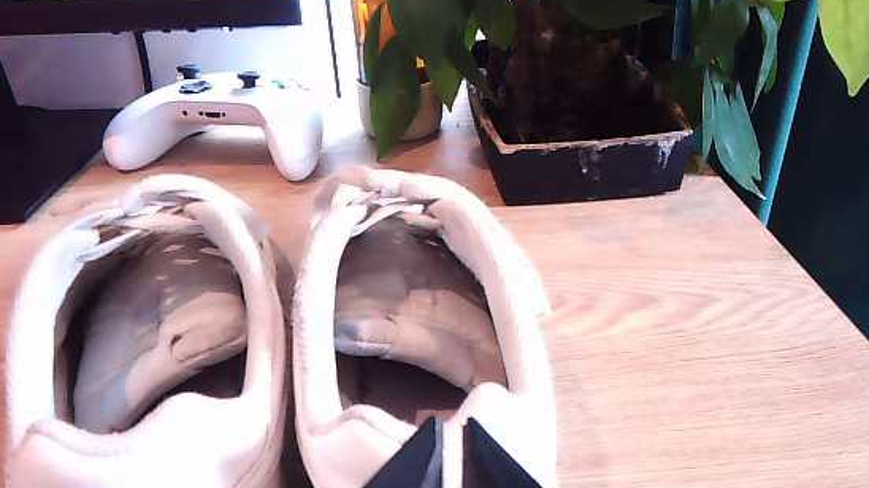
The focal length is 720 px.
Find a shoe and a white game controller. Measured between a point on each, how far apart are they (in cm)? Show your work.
Shoe: at (146, 338), depth ≈ 25.6 cm
White game controller: at (181, 110), depth ≈ 50.2 cm
Offset in the image plane ≈ 15.9 cm
Depth offset = 50.2 − 25.6 = 24.6 cm
Straight-line distance = √(offset in the image plane² + depth offset²) = √(15.9² + 24.6²) = 29.3 cm
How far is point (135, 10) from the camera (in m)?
0.412
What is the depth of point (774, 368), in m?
0.319
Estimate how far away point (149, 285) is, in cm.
26.5
